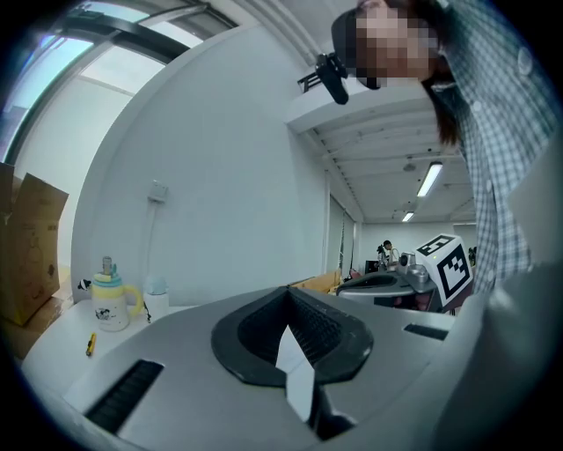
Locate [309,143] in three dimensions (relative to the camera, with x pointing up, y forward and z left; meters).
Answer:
(1.046, 1.510, -0.316)

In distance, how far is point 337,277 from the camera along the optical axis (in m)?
2.278

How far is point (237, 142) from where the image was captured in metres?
0.812

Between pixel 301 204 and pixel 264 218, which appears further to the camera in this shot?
pixel 301 204

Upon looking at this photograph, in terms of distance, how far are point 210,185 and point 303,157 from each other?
3.935 feet

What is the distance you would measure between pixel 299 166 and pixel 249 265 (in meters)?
1.149

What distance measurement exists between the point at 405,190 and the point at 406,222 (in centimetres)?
222.1

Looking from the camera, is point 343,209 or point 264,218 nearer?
point 264,218

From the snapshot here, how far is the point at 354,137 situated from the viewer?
145.7 cm

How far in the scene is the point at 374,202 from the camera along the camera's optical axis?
124.00 inches

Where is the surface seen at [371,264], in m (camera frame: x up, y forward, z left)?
(-1.417, 4.230, -3.178)

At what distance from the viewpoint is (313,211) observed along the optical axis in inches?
64.92

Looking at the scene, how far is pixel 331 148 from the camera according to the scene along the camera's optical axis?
1744 millimetres

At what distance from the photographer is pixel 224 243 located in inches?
29.96

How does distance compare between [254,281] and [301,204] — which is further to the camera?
[301,204]

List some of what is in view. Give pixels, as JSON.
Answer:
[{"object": "person", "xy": [389, 247]}]

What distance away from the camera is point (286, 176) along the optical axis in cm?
123.1

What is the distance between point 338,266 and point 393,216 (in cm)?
271.3
